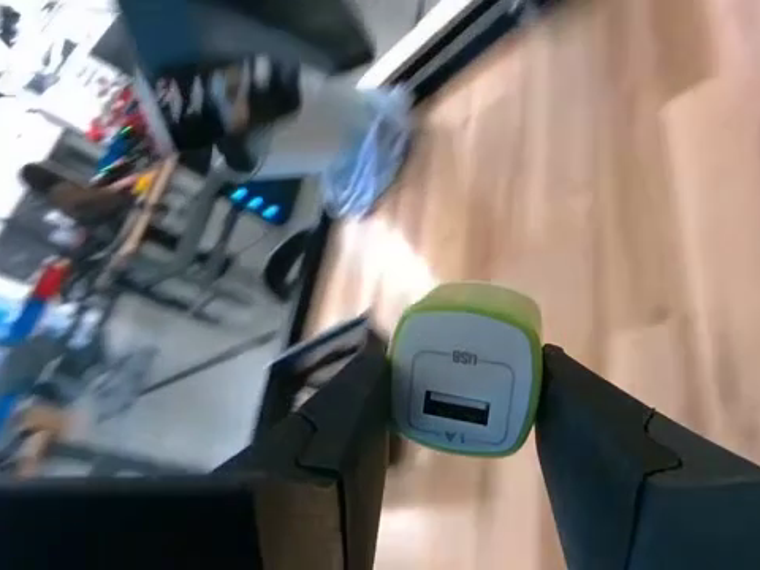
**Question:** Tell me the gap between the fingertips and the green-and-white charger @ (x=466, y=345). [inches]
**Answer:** Approximately 0.8 inches.

